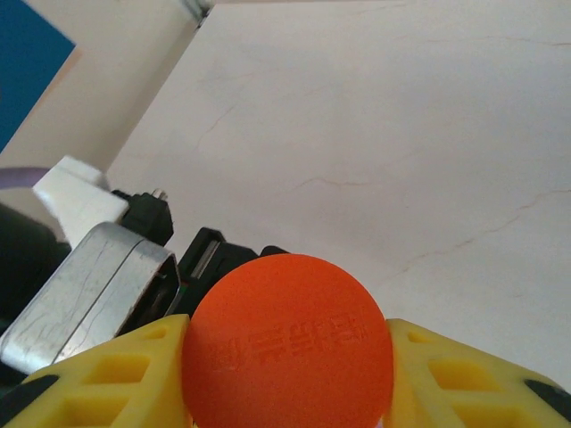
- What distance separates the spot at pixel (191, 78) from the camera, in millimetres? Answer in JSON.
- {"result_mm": 639}
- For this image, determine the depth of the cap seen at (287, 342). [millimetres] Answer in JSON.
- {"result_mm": 76}
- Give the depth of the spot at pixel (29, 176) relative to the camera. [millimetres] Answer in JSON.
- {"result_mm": 117}
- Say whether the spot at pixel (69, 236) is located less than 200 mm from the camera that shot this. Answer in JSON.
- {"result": true}
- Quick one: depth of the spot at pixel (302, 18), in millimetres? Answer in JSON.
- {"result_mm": 567}
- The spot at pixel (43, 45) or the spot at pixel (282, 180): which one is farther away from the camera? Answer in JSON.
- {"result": "spot at pixel (43, 45)"}
